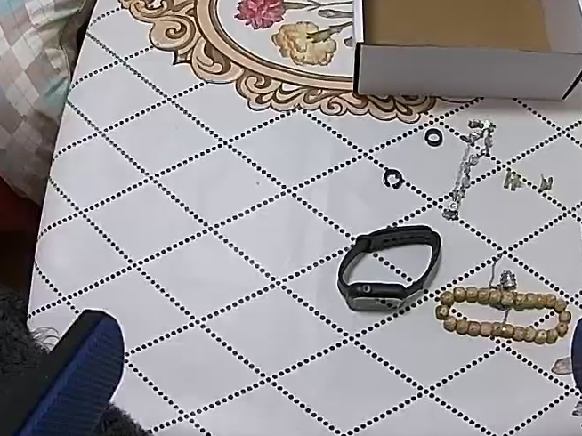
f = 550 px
(1) Which is shorter in length in real life, the white cardboard box at (455, 13) or the black watch at (366, 294)?
Solution: The black watch.
(2) Image-space vertical direction of the black watch at (366, 294) relative to the white cardboard box at (455, 13): up or down?
Solution: Down.
(3) which way does the white cardboard box at (455, 13) need to move to get to the patterned pillow at (20, 1)? left or right?
Solution: Left.
(4) Look at the white cardboard box at (455, 13): is the black watch at (366, 294) to its left or its right in the photo?
Solution: Left.
(5) is the black watch at (366, 294) down or up from the patterned pillow at (20, 1) in the frame
Solution: Down.
